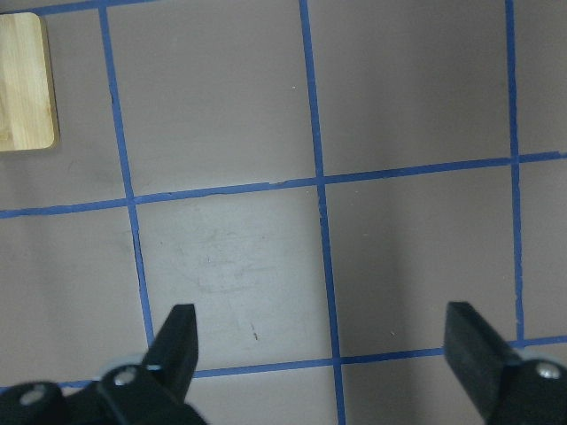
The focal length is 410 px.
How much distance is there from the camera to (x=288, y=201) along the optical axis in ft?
1.704

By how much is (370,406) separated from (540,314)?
0.248 m

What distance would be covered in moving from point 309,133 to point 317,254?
0.153 m

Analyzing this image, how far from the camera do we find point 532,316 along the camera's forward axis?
1.722 feet

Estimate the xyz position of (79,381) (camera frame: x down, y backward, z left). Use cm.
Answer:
(21.9, -53.5, 27.0)

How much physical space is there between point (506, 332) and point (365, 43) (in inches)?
16.01

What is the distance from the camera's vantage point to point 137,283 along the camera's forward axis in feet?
1.727

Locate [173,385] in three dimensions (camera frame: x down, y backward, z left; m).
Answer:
(0.045, -0.108, 0.030)

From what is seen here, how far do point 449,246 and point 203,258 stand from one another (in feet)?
1.028

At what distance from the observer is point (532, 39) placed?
0.513 meters

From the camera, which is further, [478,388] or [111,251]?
[111,251]

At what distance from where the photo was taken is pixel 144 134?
51.5 centimetres

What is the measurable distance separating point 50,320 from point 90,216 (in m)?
0.146

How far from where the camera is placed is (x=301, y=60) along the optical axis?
0.508 metres

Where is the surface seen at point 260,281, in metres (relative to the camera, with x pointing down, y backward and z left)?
(0.086, -0.525, 0.032)

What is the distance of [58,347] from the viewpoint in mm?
533

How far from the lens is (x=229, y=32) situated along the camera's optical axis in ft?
1.662

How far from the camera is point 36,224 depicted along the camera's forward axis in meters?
0.523

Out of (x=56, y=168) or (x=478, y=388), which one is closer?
(x=478, y=388)

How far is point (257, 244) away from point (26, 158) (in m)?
0.311

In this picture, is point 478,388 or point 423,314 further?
point 423,314
